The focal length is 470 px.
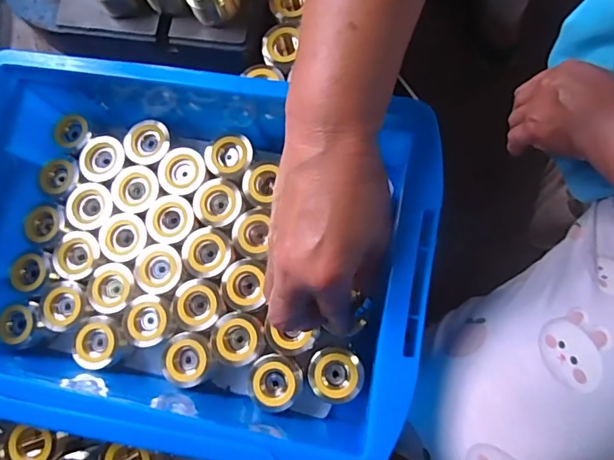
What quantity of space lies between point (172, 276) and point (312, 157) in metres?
0.180

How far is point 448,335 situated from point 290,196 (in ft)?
0.555

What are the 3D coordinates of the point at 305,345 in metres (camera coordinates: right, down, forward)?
(-0.001, 0.086, 0.353)

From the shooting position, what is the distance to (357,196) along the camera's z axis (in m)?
0.261

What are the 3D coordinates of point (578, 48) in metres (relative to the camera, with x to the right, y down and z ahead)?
(0.252, -0.168, 0.438)

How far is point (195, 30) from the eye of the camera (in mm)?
383

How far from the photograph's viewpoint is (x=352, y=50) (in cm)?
24.5

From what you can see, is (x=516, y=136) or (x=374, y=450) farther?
(x=516, y=136)

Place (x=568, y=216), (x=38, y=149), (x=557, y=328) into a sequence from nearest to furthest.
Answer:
1. (x=557, y=328)
2. (x=38, y=149)
3. (x=568, y=216)

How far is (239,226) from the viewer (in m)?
0.381

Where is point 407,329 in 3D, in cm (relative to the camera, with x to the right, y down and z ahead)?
(6.1, 6.0, 28.6)

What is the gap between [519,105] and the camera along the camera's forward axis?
43.8 centimetres

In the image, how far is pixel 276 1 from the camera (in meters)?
0.406

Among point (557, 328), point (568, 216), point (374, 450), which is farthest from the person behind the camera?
point (568, 216)

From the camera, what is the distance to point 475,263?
0.794m

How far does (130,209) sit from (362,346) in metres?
0.219

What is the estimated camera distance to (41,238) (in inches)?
15.51

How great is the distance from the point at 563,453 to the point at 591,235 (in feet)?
0.625

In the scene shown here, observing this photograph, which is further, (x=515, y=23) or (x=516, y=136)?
(x=515, y=23)

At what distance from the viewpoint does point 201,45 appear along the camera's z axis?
0.386 metres

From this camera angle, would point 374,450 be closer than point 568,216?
Yes

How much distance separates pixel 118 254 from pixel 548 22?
74.4 centimetres
